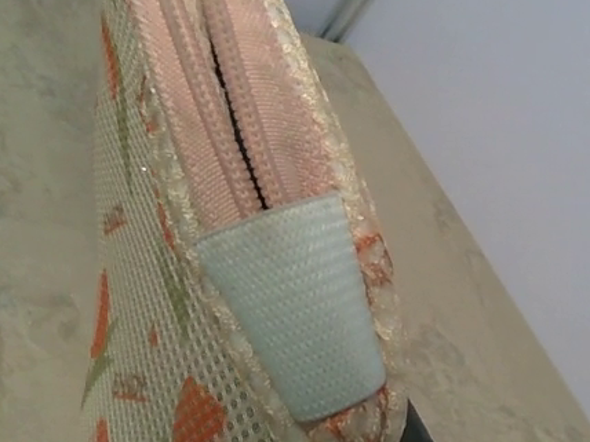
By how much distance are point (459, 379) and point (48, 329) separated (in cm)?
33.8

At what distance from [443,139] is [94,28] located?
415 millimetres

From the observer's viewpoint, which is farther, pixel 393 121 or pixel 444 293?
pixel 393 121

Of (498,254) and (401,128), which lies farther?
(401,128)

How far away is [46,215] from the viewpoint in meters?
0.364

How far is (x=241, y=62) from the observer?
7.1 centimetres

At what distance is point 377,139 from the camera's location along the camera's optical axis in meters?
0.672

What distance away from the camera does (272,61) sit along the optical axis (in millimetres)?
72

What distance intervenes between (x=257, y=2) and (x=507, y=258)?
603 mm

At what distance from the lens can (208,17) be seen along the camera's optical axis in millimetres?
75

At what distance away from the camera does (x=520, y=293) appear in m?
0.603

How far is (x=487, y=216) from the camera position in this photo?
0.636 metres

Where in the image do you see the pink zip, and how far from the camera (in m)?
(233, 90), 0.071 m

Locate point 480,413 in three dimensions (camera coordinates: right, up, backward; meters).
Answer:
(0.165, -0.172, -0.459)

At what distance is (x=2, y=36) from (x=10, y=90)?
60mm

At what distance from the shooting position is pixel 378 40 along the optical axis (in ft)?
2.523

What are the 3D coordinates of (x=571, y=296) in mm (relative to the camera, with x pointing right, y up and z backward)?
(300, -82, -556)

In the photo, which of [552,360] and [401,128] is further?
[401,128]
